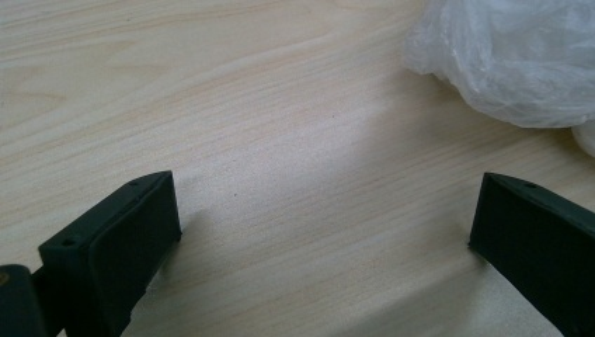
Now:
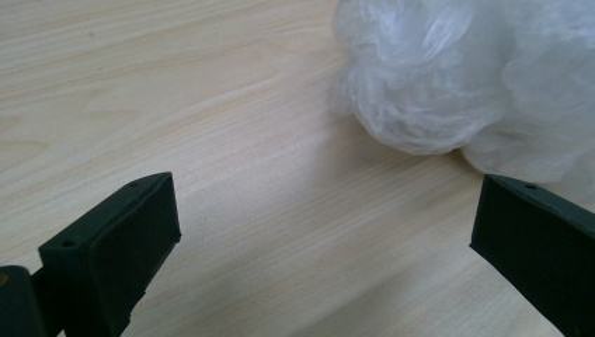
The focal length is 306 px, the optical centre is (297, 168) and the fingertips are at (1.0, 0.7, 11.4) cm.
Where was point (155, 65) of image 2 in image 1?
[189, 17]
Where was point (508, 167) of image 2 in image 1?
out of view
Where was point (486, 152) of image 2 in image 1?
out of view
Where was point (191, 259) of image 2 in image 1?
[216, 241]
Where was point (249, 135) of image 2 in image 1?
[293, 100]
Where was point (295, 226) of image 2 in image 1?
[345, 213]
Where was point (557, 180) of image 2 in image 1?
out of view
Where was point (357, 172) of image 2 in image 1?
[427, 151]
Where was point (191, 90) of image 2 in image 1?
[228, 46]
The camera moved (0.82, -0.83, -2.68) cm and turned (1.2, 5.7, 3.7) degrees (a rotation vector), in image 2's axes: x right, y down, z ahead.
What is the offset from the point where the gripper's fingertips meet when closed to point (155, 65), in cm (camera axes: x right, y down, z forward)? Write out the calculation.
Same point in image 1: (189, 17)
Lens distortion: small
Without the rotation = (189, 17) rotated by (-1.2, -5.7, -3.7) degrees = (145, 27)
Parallax in y = 27 - 65 = -38 px
Pixels from centre = 27 - 168 = -141 px
Depth = (focal length * move down - pixels from centre * move ahead) / parallax = (306 * (-0.83) - (-141) * (-2.68)) / (-38) = (-253.98 - 377.88) / (-38) = -631.86 / (-38) = 16.6 cm
Right of the camera = (x - centre x) * depth / focal length = (155 - 297) * 16.6 / 306 = -7.7 cm
Down from the camera = (y - centre y) * depth / focal length = (65 - 168) * 16.6 / 306 = -5.6 cm
Offset = (right, down, depth) - fingertips = (-7.7, -5.6, 16.6) - (1.0, 0.7, 11.4) = (-8.7, -6.3, 5.2) cm
Would closing now pinch that exact spot? no
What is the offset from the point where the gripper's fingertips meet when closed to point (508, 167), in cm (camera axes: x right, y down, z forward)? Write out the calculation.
Same point in image 1: out of view, so can't triangulate
Depth ≈ 13.1 cm
Right of the camera = (x - centre x) * depth / focal length = (508 - 297) * 13.1 / 306 = 9.0 cm
Down from the camera = (y - centre y) * depth / focal length = (167 - 168) * 13.1 / 306 = 0.0 cm
Offset = (right, down, depth) - fingertips = (9.0, 0.0, 13.1) - (1.0, 0.7, 11.4) = (8.0, -0.7, 1.7) cm
Would closing now pinch that exact spot? no
